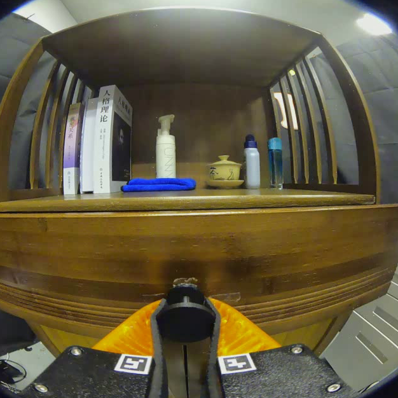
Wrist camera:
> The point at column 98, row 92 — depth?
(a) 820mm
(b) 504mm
(b) 504mm
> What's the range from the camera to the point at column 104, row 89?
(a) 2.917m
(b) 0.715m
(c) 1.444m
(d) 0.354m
(d) 0.354m
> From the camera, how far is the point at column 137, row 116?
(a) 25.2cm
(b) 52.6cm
(b) 52.6cm
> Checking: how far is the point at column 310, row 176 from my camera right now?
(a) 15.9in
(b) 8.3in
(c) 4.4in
(a) 15.9in
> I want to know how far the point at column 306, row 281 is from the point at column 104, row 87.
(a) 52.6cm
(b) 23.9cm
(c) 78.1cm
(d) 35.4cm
(a) 52.6cm
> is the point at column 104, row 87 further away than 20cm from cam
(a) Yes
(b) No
(a) Yes
